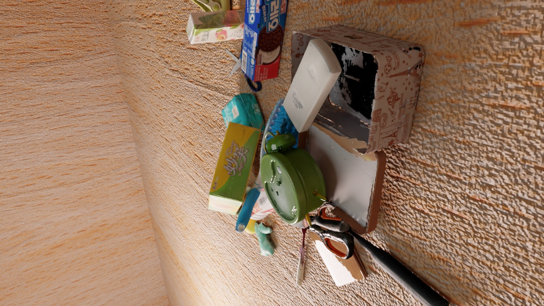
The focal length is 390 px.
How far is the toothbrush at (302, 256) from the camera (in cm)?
83.7
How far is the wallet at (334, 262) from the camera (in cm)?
70.6
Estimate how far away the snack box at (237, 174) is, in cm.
84.9
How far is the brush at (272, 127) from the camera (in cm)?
75.2
